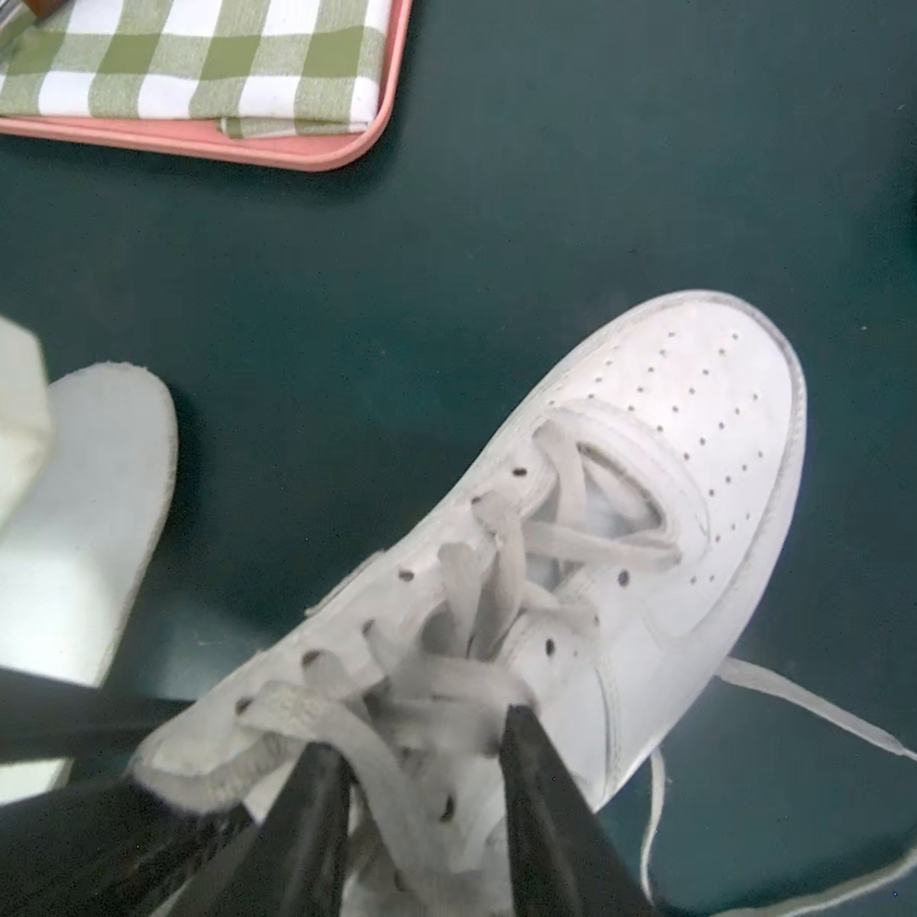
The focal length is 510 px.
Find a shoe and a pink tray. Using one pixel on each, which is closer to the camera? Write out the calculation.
Shoe: at (568, 594), depth ~ 13.1 cm
Pink tray: at (186, 138), depth ~ 23.3 cm
Compare the depths: 13.1 < 23.3
Answer: shoe
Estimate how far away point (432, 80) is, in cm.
24.4
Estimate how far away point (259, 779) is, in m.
0.091
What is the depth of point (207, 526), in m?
0.216
